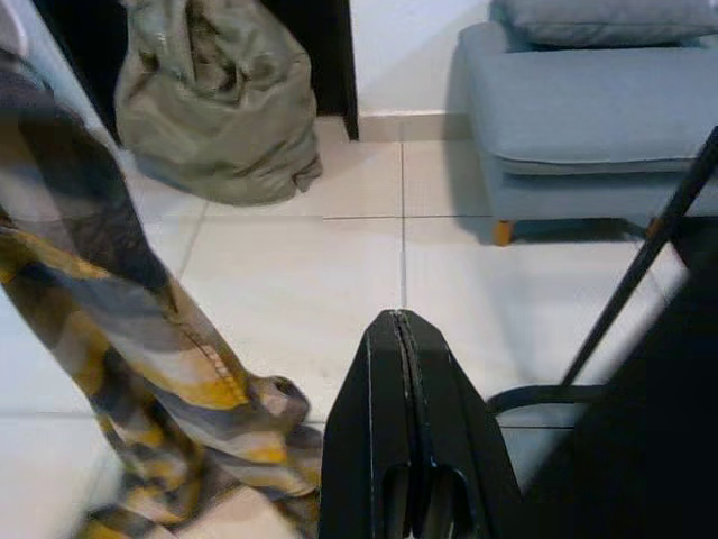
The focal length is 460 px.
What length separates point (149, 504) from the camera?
71.6cm

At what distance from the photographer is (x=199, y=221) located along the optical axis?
4.087 ft

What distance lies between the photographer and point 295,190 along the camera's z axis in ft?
4.171

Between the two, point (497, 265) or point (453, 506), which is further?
point (497, 265)

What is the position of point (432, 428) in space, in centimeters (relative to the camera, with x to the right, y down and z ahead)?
(1.2, 2.7, 7.3)

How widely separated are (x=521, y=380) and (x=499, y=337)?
0.097 metres

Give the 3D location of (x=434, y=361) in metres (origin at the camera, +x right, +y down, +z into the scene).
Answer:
(0.013, 0.017, 0.079)

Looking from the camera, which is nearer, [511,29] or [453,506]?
[453,506]

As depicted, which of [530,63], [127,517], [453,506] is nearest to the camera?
[453,506]

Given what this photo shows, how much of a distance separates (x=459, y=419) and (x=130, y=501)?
83.7 centimetres

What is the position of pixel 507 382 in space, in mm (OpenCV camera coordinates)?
(290, 232, 875)

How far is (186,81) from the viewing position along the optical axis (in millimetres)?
1057

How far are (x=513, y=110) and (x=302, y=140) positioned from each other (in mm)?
558

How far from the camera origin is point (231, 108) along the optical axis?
3.499ft

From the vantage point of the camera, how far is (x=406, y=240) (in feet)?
3.683

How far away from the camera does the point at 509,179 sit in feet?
2.932

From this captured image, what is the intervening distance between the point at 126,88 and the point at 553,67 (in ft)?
3.394

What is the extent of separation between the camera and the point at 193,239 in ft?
3.945

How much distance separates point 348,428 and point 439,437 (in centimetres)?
1.5

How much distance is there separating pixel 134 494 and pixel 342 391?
2.679 feet

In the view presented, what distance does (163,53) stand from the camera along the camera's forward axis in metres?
1.023

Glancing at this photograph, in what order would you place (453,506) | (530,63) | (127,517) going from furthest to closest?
(530,63)
(127,517)
(453,506)

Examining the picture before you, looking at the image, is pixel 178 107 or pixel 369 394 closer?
pixel 369 394
